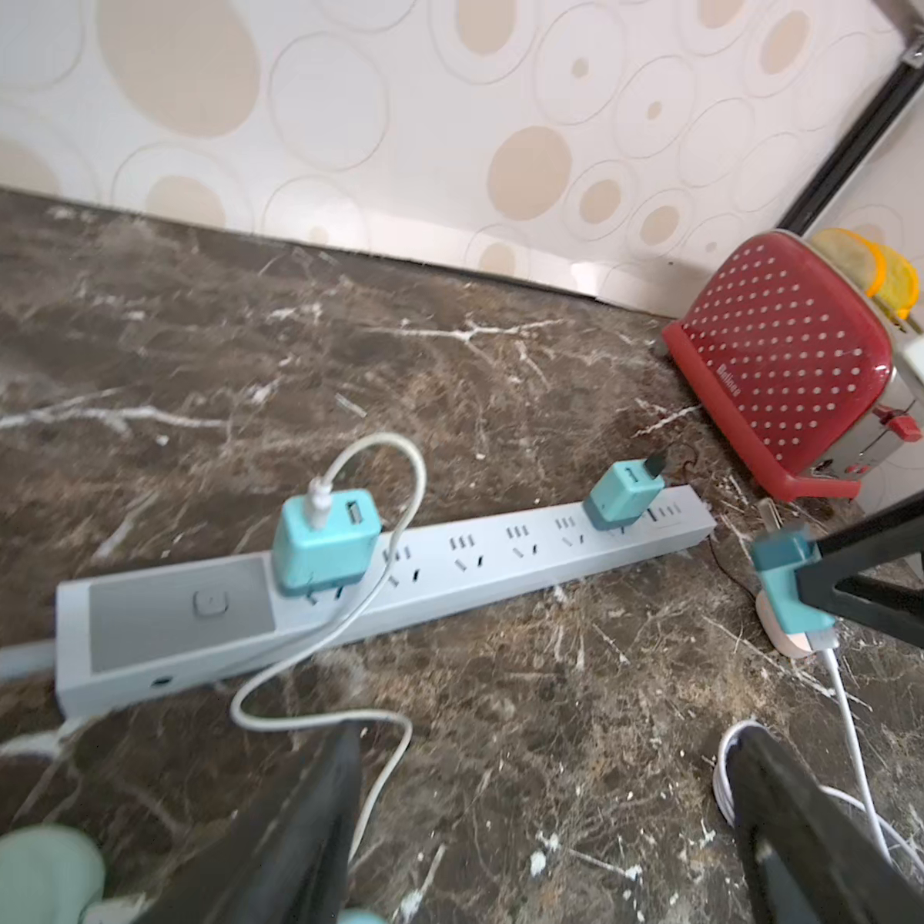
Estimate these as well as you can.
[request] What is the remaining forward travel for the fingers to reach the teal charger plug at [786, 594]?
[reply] I'd say 0.137 meters.
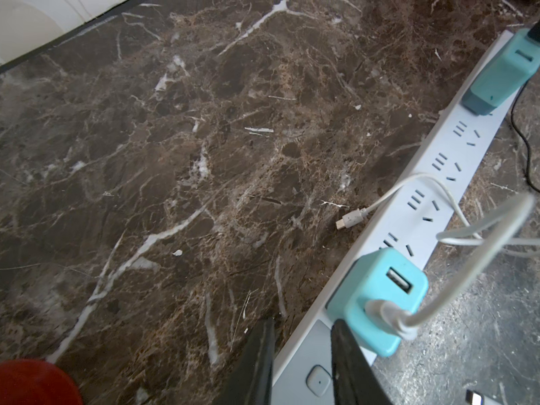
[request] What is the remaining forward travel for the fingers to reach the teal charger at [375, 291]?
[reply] I'd say 0.013 meters.
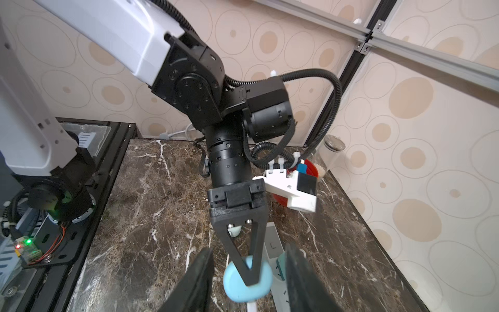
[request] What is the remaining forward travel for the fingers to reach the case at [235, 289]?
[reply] I'd say 0.048 meters.
